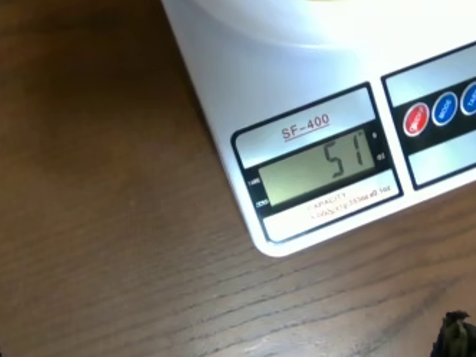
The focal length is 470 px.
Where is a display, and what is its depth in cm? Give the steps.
Pixel: (338, 159)
Opposite edges: (265, 187), (369, 147)
Apparent size = sqrt((369 - 265)**2 + (187 - 147)**2) = 111 px
Real size ~ 5.1 cm
Depth = focal length * real size / apparent size = 470 * 5.1 / 111 = 21.6 cm
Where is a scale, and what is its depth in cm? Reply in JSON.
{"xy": [374, 105], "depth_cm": 21.0}
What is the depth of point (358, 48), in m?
0.207
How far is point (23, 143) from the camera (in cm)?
22.4
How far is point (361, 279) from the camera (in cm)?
23.4
